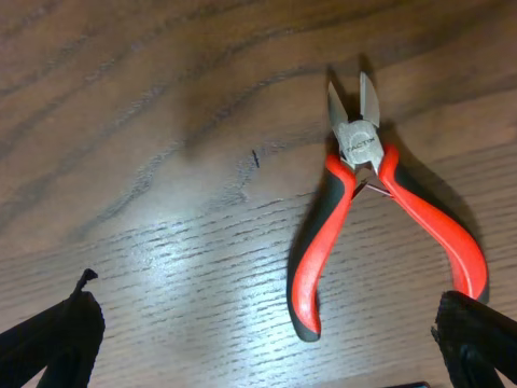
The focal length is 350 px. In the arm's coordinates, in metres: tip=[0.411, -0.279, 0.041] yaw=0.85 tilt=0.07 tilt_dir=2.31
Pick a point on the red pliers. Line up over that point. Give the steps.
Red pliers: at (363, 151)
Going straight down, the gripper lands at: (265, 233)
Error right in the picture ≈ 0.034 m
Error up in the picture ≈ 0.038 m
Picture right, in the arm's axes = (cos(yaw), sin(yaw)) = (cos(0.85), sin(0.85)) = (0.660, 0.751)
Picture up, in the arm's axes = (-sin(yaw), cos(yaw)) = (-0.751, 0.660)
Move = error right × picture right + error up × picture up = 0.034 × (0.660, 0.751) + 0.038 × (-0.751, 0.660) = (-0.006, 0.051) m
Goal = tip + move = (0.411, -0.279) + (-0.006, 0.051) = (0.405, -0.228) m
Length of the move = √((-0.006)² + 0.051²) = 0.051 m
Lined up to begin with (within 0.02 m)? 0.051 ≥ 0.02, so no
